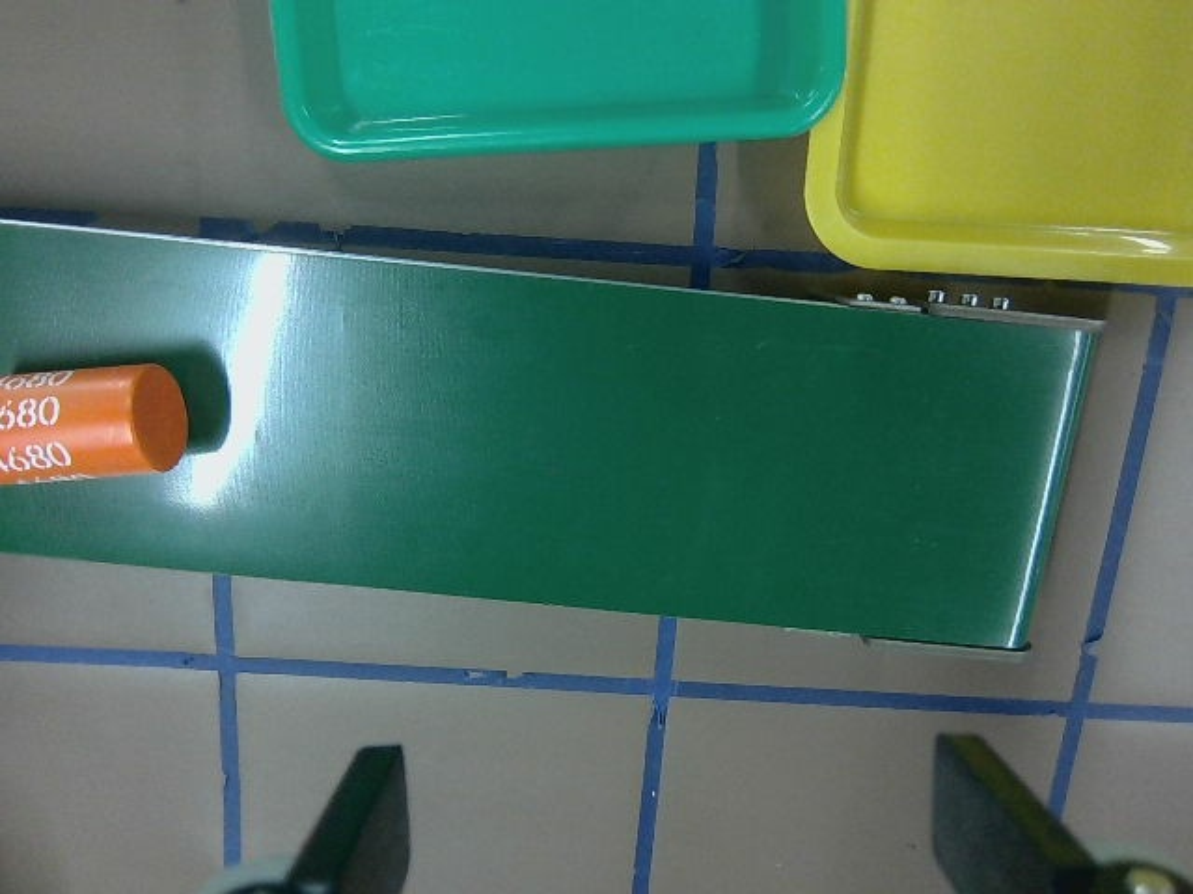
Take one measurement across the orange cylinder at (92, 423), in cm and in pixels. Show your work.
Physical size ≈ 4.4 cm
Opposite edges: (88, 370), (96, 476)
Size in pixels = √((96 − 88)² + (476 − 370)²) = 106 px
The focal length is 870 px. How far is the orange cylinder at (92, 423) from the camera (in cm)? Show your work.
Distance from the camera = focal length × physical size ÷ size in pixels = 870 × 4.4 ÷ 106 = 36.1 cm
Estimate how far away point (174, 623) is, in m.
0.480
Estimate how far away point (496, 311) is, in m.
0.367
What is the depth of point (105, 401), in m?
0.349
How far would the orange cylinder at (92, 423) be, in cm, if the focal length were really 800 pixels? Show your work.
Distance from the camera = focal length × physical size ÷ size in pixels = 800 × 4.4 ÷ 106 = 33.2 cm
